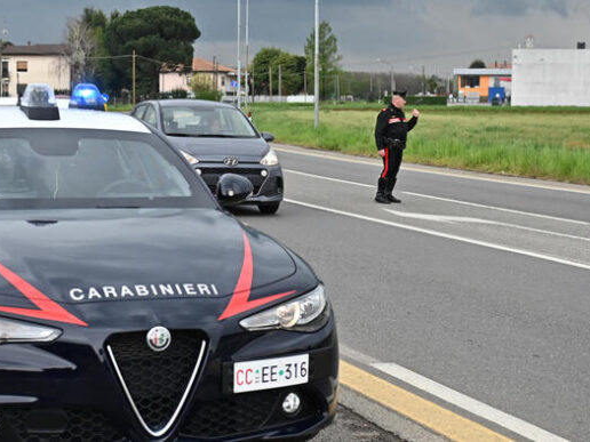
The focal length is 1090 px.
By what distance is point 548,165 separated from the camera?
79.2ft

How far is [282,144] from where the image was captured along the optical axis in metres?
39.8

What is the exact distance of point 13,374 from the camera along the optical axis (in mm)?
3493

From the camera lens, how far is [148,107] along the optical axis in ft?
57.3

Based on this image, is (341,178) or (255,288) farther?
(341,178)

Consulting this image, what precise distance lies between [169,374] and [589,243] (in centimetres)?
927

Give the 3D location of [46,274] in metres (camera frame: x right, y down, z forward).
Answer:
(-0.87, 0.19, 3.85)

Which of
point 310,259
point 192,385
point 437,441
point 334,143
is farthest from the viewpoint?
point 334,143

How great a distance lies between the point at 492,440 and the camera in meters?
4.80

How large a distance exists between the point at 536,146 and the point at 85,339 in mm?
28494

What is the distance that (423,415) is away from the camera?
5170 mm

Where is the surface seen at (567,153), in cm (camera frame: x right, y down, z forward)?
(633, -157, 2527)

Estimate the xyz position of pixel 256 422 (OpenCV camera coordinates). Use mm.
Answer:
(-134, 705, 3831)

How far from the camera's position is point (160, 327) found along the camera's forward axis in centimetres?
363

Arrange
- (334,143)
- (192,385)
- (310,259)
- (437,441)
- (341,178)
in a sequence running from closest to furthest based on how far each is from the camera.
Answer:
(192,385), (437,441), (310,259), (341,178), (334,143)

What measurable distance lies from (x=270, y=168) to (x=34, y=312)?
1135 centimetres

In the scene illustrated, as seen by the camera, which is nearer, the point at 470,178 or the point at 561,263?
the point at 561,263

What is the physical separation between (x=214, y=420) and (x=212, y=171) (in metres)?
11.2

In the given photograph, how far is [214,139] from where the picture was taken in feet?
50.7

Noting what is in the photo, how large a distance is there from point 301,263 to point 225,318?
719 millimetres

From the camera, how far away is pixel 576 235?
12919 mm

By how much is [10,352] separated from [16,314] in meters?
0.13
